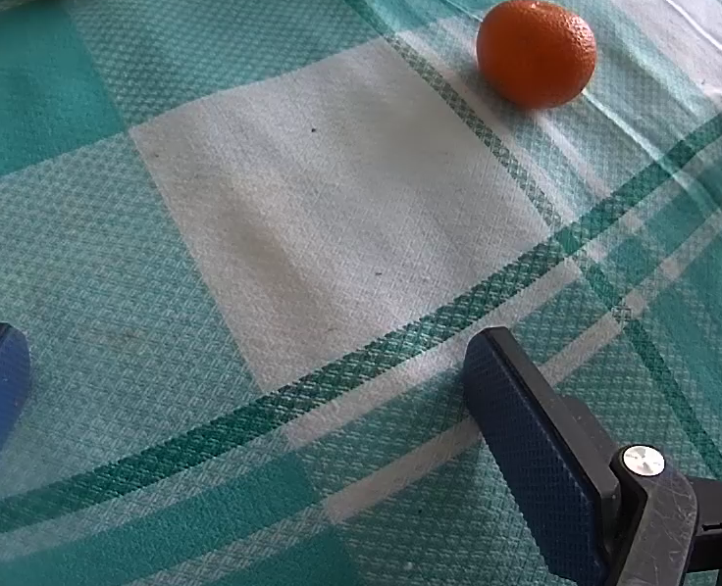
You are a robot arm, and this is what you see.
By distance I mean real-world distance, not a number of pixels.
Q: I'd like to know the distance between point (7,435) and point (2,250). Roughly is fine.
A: 0.05 m
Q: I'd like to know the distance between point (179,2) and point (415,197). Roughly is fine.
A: 0.09 m
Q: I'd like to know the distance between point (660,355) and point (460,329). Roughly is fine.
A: 0.05 m
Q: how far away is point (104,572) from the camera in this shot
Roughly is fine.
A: The camera is 0.09 m from point (104,572).
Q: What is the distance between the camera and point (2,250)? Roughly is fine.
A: Roughly 0.12 m from the viewpoint.
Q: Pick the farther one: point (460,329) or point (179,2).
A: Probably point (179,2).
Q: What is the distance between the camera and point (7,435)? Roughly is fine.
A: Approximately 0.09 m.
